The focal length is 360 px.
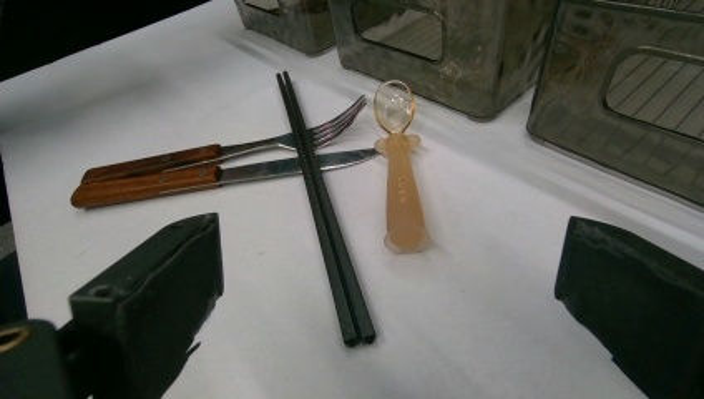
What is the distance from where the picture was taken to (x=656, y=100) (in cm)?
21.1

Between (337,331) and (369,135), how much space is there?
132 mm

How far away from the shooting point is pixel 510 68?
0.210 m

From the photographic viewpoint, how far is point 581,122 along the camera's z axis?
0.583 ft

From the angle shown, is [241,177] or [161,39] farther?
[161,39]

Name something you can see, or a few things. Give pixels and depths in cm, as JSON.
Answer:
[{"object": "wooden-handled fork", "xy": [218, 152], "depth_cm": 24.3}, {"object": "amber spoon", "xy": [399, 170], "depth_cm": 19.3}]

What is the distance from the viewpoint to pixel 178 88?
0.341m

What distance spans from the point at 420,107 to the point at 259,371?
0.190 meters

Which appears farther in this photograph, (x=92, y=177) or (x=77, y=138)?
(x=77, y=138)

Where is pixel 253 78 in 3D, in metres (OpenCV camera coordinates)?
(-0.089, -0.111, 0.326)

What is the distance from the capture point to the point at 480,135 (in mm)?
219

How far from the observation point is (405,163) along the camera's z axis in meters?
0.197

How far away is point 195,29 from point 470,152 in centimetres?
40.2

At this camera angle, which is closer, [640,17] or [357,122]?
[640,17]

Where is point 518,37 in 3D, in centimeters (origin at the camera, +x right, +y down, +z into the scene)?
(9.3, -9.1, 19.9)

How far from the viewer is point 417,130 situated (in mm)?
233

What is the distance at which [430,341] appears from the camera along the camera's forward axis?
0.142 m

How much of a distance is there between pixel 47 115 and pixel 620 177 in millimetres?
475
